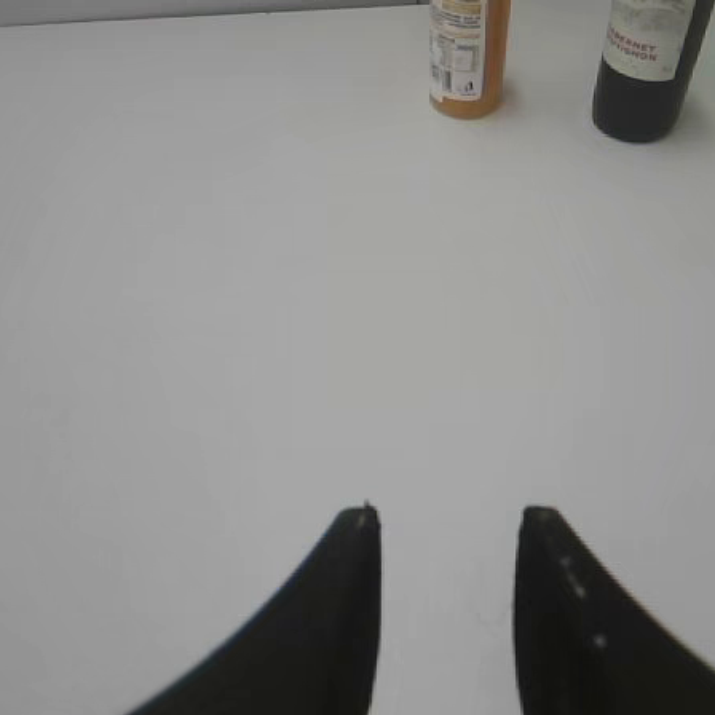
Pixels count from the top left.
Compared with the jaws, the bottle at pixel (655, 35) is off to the right.
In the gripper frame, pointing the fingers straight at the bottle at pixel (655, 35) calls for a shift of 11cm to the right and 9cm up.
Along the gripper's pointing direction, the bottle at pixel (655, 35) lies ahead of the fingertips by 36cm.
